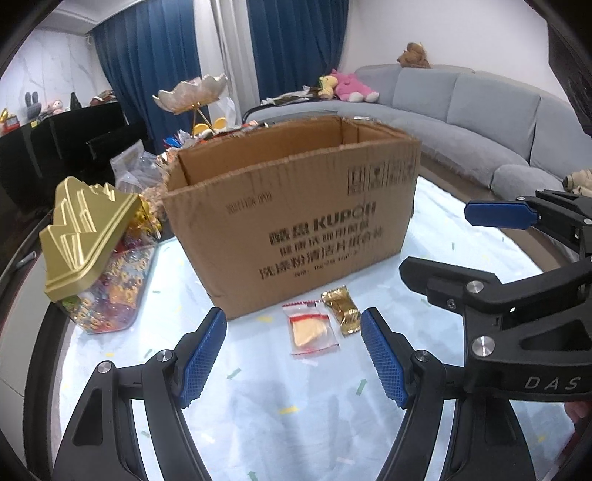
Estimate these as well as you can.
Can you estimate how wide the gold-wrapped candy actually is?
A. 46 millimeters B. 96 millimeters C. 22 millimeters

C

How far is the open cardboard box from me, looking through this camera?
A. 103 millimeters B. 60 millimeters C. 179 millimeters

C

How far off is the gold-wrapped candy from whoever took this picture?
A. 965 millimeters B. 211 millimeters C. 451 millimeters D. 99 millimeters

B

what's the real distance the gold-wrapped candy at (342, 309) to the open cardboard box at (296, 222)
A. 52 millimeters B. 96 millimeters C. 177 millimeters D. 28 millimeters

B

